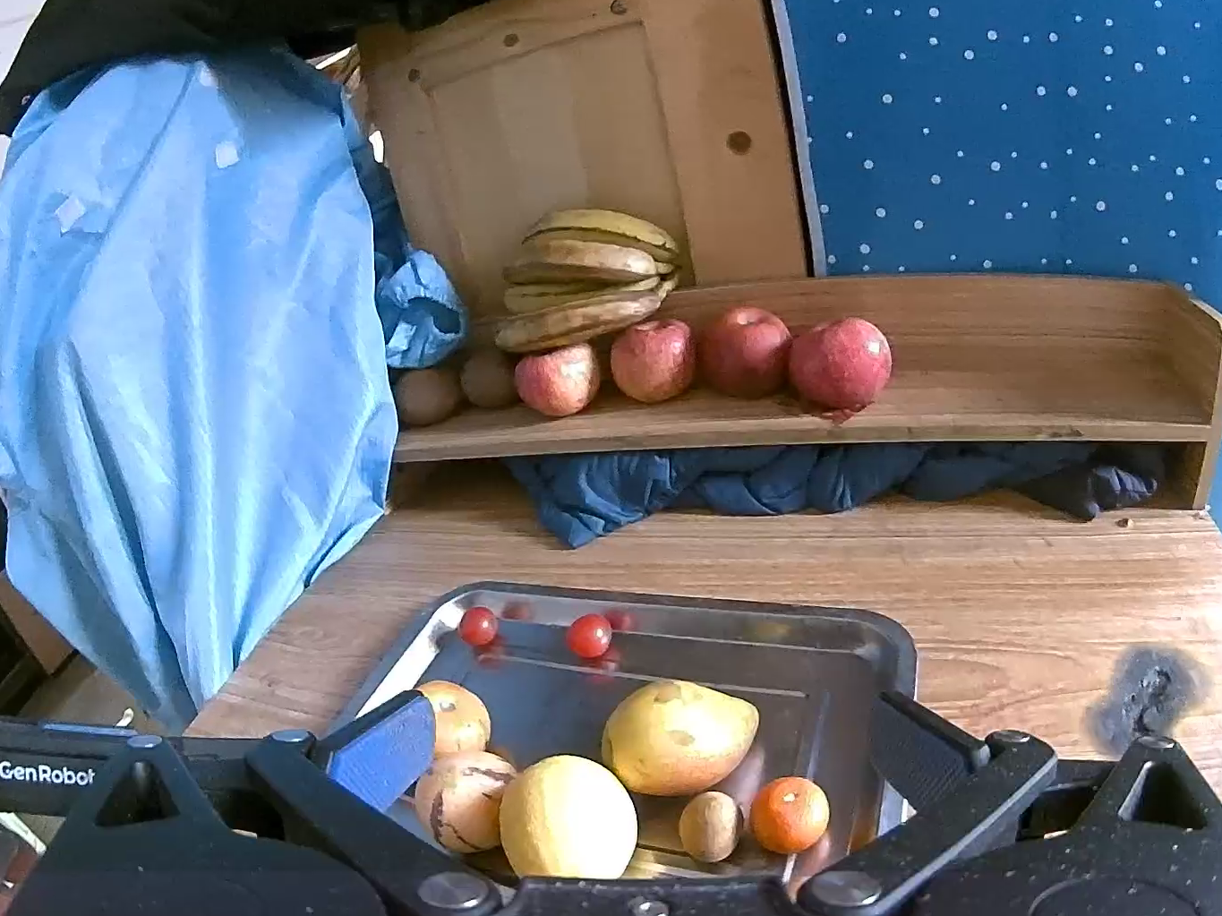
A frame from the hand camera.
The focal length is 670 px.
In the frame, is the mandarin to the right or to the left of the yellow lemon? Right.
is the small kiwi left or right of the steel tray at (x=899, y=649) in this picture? Left.
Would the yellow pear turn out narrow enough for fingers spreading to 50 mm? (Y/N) N.
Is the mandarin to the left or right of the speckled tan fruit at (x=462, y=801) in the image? Right.
